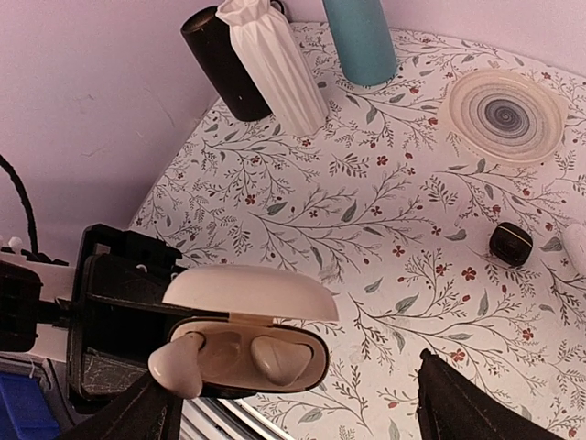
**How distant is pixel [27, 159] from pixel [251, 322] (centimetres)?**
57.5

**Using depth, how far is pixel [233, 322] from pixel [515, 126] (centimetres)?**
46.1

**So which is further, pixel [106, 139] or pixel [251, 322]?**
pixel [106, 139]

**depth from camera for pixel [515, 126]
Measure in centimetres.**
36.0

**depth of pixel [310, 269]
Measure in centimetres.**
40.1

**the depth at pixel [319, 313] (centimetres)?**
8.6

